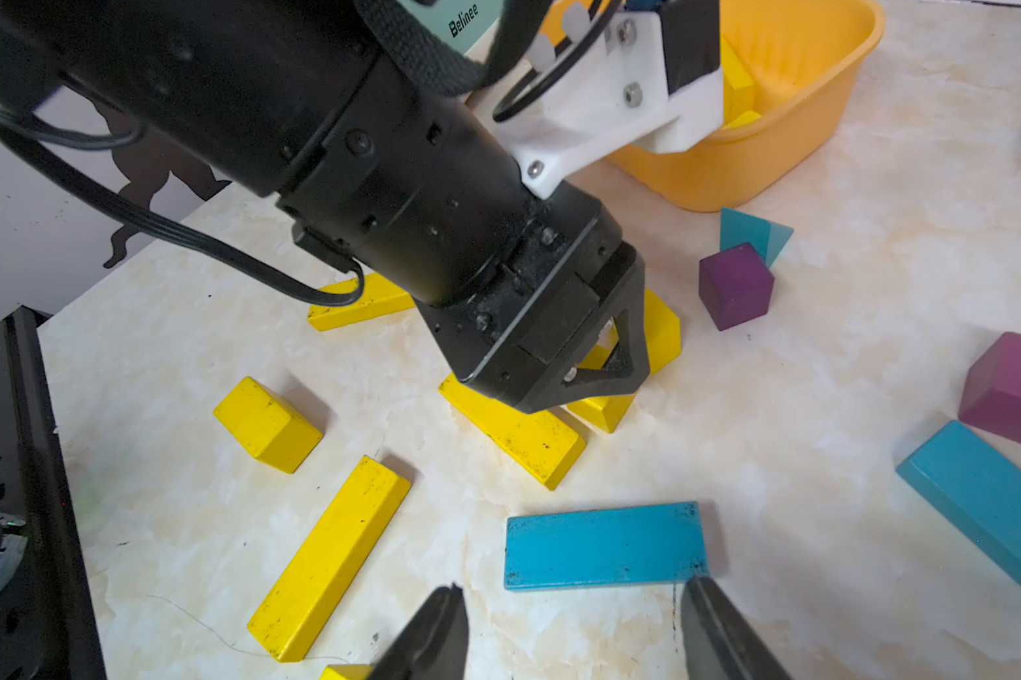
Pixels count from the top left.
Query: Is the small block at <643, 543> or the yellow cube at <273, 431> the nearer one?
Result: the small block
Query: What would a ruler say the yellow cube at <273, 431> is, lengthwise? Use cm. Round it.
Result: 6 cm
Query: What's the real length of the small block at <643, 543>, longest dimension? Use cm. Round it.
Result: 9 cm
